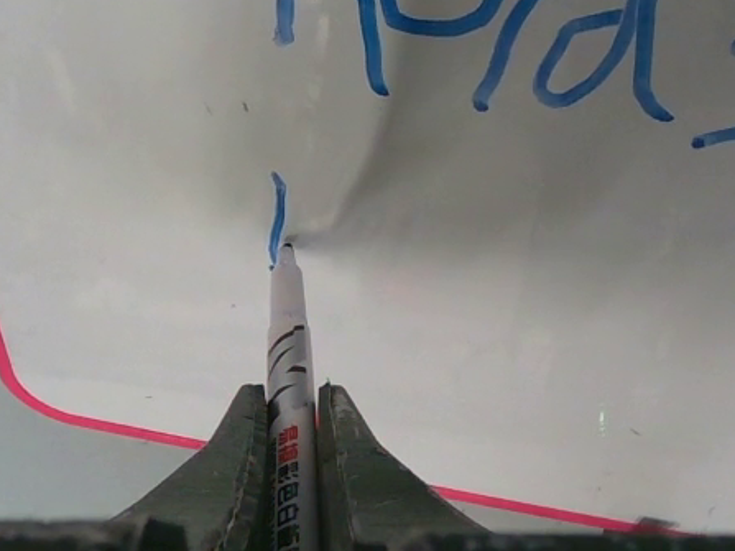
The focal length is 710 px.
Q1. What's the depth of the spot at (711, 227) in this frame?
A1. 0.175 meters

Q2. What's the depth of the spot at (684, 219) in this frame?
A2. 0.173 meters

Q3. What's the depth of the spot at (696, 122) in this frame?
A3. 0.156 meters

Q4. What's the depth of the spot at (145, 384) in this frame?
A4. 0.237 meters

